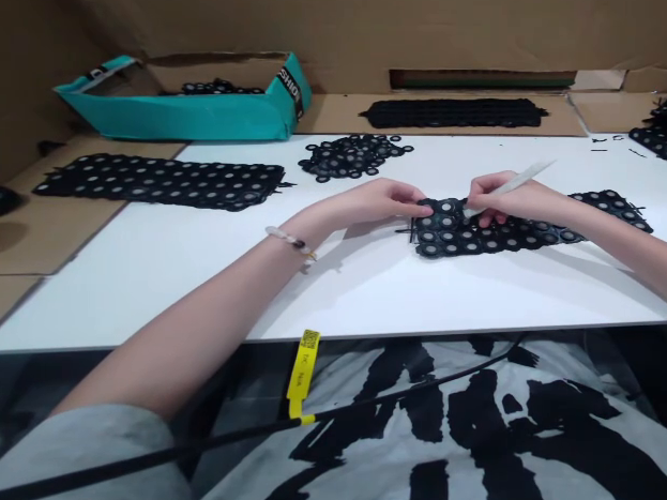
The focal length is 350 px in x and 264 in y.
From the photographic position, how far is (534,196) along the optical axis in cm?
28.3

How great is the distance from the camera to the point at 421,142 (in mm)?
516

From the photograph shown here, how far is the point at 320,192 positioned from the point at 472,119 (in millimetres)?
302

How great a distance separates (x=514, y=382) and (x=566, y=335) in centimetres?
15.7

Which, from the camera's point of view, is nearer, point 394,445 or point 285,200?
point 394,445

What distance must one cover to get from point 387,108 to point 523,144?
260 mm

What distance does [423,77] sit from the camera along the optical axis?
598 mm

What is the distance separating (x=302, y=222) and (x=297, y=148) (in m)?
0.285

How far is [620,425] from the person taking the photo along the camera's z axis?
21.7cm

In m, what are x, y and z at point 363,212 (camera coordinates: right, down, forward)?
(0.029, -0.051, 0.359)

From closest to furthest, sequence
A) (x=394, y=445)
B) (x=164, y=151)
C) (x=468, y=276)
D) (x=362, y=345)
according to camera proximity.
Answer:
(x=394, y=445)
(x=468, y=276)
(x=362, y=345)
(x=164, y=151)

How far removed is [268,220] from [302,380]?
0.327 metres

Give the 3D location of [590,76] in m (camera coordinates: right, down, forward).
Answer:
(0.540, -0.504, 0.571)

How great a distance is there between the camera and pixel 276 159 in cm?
55.2

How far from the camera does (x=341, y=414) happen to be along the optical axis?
34.6 centimetres

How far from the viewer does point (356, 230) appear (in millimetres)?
426

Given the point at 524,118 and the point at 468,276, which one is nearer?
the point at 468,276

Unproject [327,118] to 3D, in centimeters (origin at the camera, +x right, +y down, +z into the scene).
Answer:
(-1.4, -30.7, 60.7)

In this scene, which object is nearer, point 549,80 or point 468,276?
point 468,276

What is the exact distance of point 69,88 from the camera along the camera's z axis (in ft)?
1.880

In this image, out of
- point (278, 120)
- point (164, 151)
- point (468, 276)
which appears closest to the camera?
point (468, 276)

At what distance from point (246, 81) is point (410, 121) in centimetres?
31.8

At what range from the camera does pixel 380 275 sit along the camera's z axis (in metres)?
0.371
